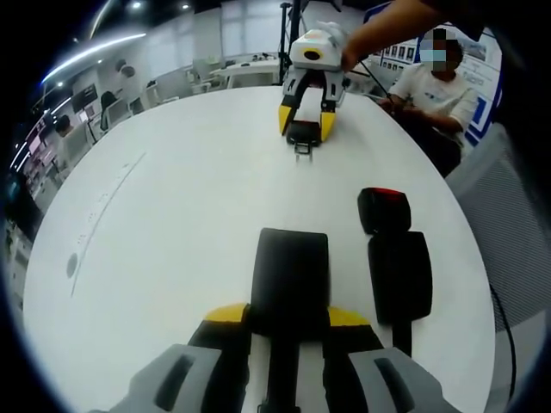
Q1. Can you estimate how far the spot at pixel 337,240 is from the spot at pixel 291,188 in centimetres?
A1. 7.6

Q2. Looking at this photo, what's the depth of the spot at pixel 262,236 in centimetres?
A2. 12.5

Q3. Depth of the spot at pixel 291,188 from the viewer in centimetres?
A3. 19.7

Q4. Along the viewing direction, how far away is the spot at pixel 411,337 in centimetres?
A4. 10.1

